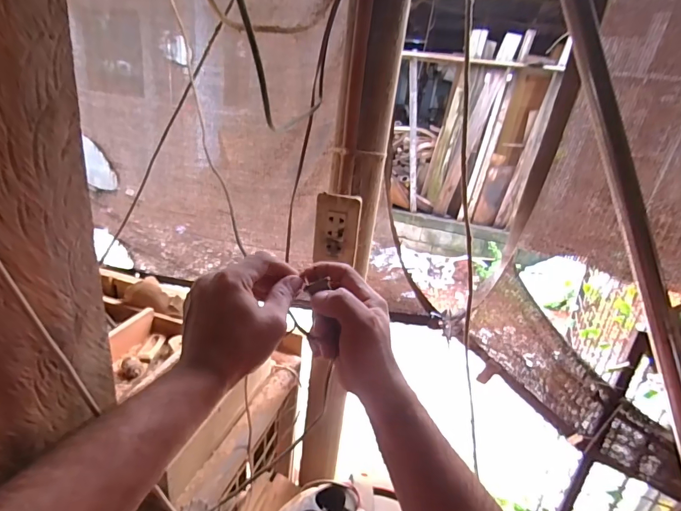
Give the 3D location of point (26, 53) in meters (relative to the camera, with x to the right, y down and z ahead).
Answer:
(-0.157, -0.101, 0.193)

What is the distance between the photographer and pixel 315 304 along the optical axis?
373mm

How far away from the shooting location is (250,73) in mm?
1170

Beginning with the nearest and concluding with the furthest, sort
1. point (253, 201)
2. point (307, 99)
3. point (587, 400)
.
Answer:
1. point (587, 400)
2. point (307, 99)
3. point (253, 201)

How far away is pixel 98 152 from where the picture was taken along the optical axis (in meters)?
1.448

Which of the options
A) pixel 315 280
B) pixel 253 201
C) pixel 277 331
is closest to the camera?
pixel 277 331

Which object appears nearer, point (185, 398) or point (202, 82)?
point (185, 398)

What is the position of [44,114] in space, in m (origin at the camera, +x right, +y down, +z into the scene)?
(-0.160, -0.076, 0.208)

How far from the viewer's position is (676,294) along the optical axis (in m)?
0.771

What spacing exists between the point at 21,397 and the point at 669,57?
96.2 centimetres

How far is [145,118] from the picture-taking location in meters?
1.332

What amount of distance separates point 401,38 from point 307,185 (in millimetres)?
742

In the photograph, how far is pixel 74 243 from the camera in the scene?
245 millimetres

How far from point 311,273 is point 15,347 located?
0.773ft

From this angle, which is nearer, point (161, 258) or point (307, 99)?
point (307, 99)

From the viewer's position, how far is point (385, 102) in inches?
23.40

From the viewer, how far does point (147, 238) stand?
150.8 cm

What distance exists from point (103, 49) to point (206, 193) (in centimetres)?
56.5

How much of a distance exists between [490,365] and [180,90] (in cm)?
124.7

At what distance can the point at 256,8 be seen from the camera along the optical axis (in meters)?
1.116

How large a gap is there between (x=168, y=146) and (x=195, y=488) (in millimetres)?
1139

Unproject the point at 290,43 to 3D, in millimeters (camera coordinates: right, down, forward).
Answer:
(-142, -599, 1116)

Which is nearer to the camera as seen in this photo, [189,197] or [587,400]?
[587,400]
